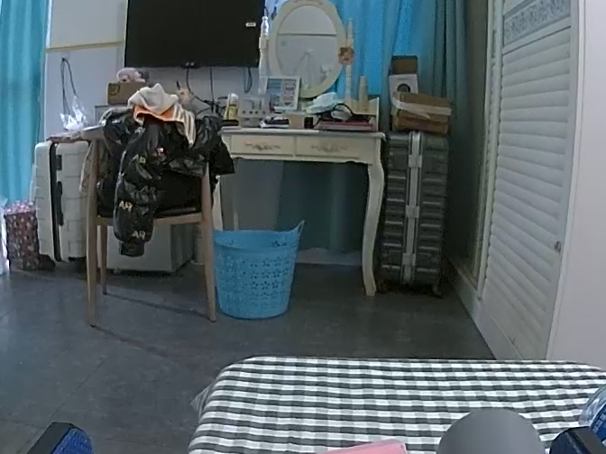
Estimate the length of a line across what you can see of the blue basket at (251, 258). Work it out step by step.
Real span: about 29.3 cm
Opposite edges: (214, 273), (293, 269)
Span in pixels = sqrt((293 - 214)^2 + (273 - 269)^2) = 79 px
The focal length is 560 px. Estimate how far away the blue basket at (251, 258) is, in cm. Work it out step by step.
Distance from the camera = focal length * real span / span in pixels = 560 * 29.3 / 79 = 207.7 cm
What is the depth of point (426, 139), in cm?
227.5
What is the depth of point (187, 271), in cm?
259.9
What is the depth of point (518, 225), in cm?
160.6
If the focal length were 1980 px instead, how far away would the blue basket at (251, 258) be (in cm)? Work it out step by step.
Distance from the camera = focal length * real span / span in pixels = 1980 * 29.3 / 79 = 734.4 cm
